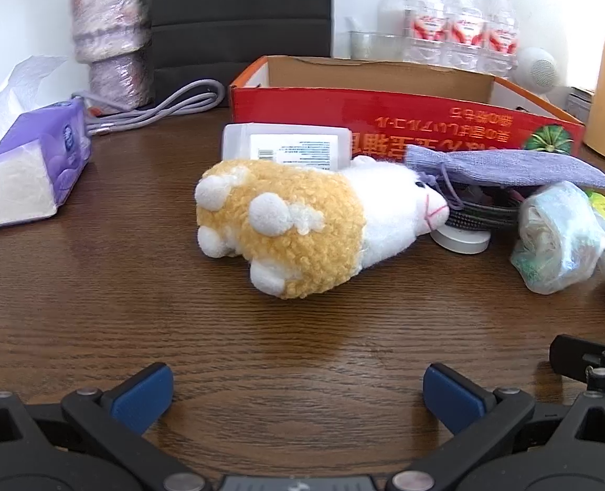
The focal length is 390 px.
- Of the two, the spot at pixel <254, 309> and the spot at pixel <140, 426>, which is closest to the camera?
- the spot at pixel <140, 426>
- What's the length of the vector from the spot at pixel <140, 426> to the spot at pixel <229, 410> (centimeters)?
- 4.5 centimeters
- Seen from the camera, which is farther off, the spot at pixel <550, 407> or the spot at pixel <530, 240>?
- the spot at pixel <530, 240>
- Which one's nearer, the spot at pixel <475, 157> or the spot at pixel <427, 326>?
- the spot at pixel <427, 326>
